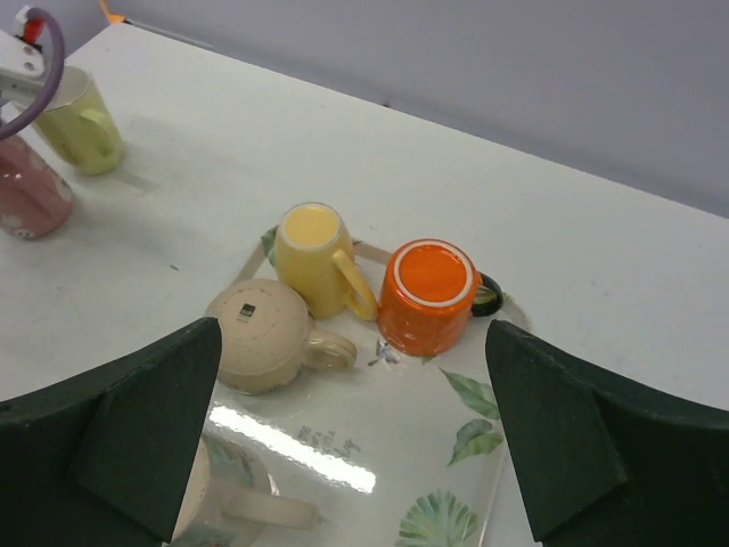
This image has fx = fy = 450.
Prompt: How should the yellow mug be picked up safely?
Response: Grip it gently by its handle or sides.

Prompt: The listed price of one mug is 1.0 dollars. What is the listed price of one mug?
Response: The listed price of one mug is 1.0 dollars.

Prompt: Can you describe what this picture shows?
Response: A gripper's two dark fingers reach over a leaf-patterned tray holding several mugs on a white table, with more mugs off to the left.

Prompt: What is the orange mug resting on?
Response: The orange mug is resting on a light tray decorated with green leaves.

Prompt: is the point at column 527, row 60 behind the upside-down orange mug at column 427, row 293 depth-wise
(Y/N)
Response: Y

